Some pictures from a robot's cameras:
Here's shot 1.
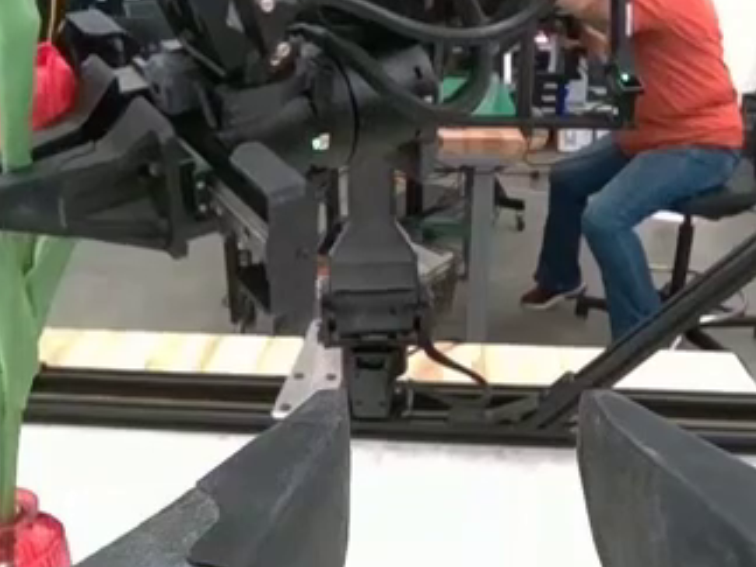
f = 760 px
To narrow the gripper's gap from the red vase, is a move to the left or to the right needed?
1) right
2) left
2)

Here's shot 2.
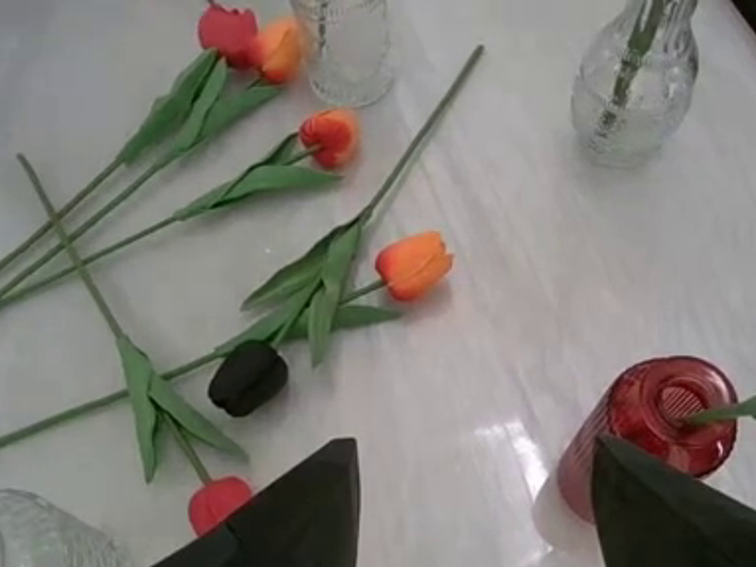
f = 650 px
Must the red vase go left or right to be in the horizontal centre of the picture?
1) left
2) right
1)

